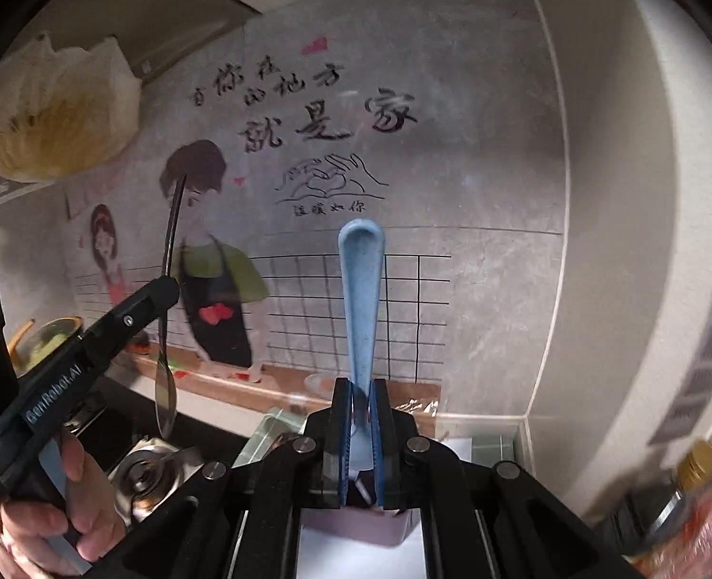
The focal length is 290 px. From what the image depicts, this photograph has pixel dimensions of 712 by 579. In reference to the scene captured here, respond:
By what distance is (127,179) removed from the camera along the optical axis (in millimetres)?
443

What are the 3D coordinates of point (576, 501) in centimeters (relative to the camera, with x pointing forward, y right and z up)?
(17.9, 23.5, -21.8)

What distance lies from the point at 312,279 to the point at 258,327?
14.2 centimetres

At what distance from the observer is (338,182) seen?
34.3 cm

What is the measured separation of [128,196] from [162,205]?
0.447 ft

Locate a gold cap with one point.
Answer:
(696, 465)

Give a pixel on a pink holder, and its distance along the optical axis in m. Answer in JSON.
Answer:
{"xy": [362, 527], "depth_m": 0.252}

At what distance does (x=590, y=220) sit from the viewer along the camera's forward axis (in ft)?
0.717

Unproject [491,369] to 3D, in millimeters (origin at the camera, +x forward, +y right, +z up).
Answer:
(374, 193, -111)

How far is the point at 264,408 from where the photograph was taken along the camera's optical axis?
1.726 feet

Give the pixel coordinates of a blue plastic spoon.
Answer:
(361, 293)

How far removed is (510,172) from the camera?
28.0cm

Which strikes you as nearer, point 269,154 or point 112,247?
point 269,154

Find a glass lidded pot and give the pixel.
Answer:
[47,341]

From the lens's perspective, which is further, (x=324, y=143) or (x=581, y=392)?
(x=324, y=143)

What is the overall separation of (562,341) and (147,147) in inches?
28.92

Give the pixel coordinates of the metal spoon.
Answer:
(166, 393)

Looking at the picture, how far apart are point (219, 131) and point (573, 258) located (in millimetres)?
498

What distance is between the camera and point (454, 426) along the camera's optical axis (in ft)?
1.364

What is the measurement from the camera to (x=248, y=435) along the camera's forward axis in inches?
18.74

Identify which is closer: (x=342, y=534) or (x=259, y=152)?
(x=342, y=534)

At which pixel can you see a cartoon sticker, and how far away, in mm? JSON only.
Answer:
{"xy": [210, 255], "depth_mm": 443}

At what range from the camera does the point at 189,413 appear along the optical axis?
53.0 cm
